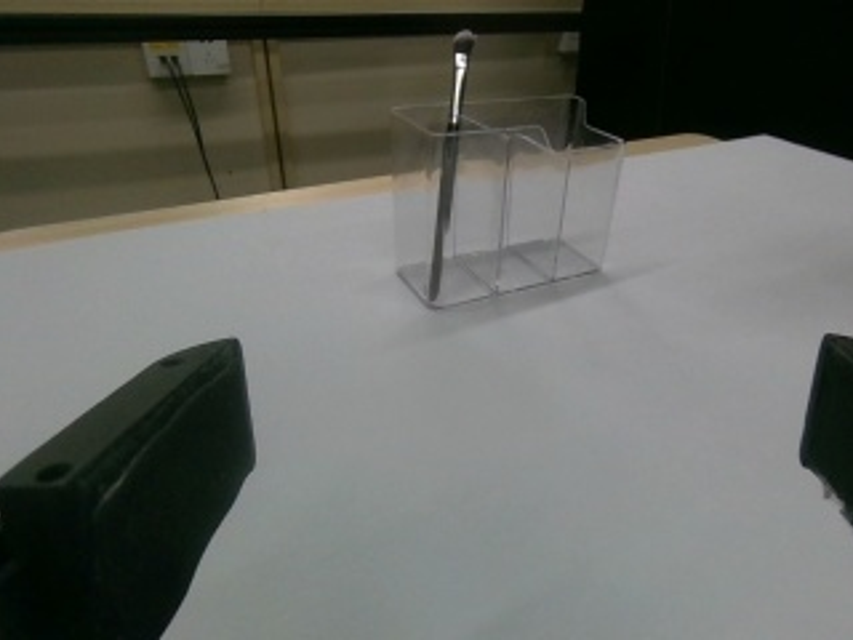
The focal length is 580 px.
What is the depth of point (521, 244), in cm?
33.7
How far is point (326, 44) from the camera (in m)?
1.439
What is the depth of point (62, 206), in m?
1.273
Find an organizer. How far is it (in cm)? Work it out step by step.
Position in the image: (521, 238)
Edge pixels: (395, 208), (613, 194)
Size in the image = √((613 - 395)² + (208 - 194)²) = 218 px
Physical size ≈ 13.1 cm
Distance from the camera = focal length · physical size / size in the image = 580 · 13.1 / 218 = 34.9 cm
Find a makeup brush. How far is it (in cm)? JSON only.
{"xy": [462, 41], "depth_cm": 32.9}
